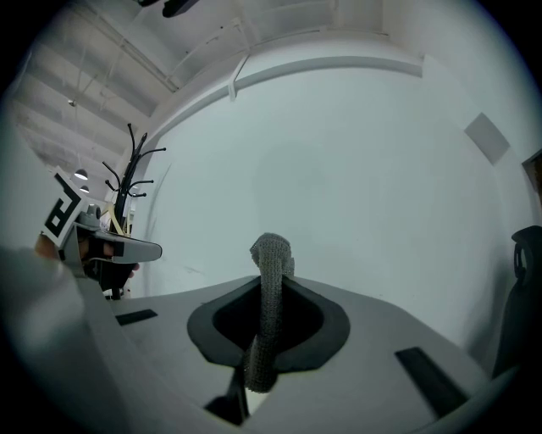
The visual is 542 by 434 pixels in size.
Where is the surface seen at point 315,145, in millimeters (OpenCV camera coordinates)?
(146, -233, 389)

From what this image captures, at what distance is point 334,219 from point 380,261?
166 millimetres

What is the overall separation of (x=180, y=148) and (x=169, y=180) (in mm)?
255

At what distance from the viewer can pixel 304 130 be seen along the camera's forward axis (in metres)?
0.416

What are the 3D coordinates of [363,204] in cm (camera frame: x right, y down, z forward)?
(24.8, -2.7, 30.3)

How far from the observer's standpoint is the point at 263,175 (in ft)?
1.405

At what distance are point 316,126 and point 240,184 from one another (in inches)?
13.86

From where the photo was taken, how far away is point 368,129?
33.5 centimetres

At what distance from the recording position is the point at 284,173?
1.324 ft

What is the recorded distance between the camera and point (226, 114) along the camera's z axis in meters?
0.625

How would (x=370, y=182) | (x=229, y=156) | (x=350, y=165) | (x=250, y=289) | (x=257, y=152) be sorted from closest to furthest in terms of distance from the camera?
(x=250, y=289), (x=370, y=182), (x=350, y=165), (x=257, y=152), (x=229, y=156)

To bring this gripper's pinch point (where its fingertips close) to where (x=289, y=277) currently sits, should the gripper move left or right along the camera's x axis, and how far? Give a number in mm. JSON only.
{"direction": "right", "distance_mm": 21}

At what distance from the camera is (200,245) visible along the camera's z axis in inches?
18.14

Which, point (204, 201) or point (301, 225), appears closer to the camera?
point (301, 225)

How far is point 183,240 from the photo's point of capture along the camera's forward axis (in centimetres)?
50.7

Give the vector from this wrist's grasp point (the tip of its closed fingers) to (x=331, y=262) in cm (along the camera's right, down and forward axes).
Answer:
(16.0, 7.0, 19.5)

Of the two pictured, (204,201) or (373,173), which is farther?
(204,201)

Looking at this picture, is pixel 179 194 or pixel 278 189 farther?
pixel 179 194

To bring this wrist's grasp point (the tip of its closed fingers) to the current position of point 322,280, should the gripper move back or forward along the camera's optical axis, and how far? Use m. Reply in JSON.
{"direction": "forward", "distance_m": 0.191}

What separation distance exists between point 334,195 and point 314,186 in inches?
2.53

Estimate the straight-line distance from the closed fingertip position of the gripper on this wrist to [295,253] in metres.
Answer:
0.248

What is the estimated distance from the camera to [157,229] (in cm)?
62.0

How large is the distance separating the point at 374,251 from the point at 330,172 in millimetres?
250

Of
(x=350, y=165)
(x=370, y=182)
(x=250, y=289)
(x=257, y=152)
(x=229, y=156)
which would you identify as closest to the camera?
(x=250, y=289)

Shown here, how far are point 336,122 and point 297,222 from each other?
1.298ft

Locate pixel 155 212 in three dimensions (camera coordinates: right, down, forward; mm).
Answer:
(-769, -15, 676)

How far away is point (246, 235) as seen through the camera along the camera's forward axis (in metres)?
0.401
